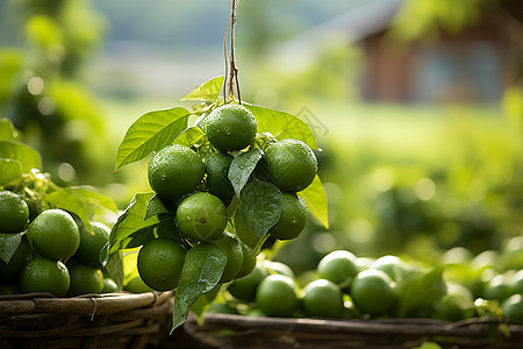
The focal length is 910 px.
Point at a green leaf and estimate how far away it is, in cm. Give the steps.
Position in the image: (196, 278)
Opposite edges: (171, 332), (215, 246)
Size in the image = sqrt((215 - 171)^2 + (332 - 246)^2) = 97 px
Real size: about 8.5 cm
Distance from the camera = focal length * real size / size in the image = 910 * 8.5 / 97 = 79.7 cm
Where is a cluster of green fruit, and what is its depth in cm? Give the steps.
Position in the image: (221, 197)
Opposite edges: (140, 273), (293, 139)
Size in the image = sqrt((293 - 140)^2 + (273 - 139)^2) = 203 px
Real size: about 18.6 cm
Distance from the camera = focal length * real size / size in the image = 910 * 18.6 / 203 = 83.4 cm
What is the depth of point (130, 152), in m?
0.87
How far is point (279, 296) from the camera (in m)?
1.05
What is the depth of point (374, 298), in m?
1.07
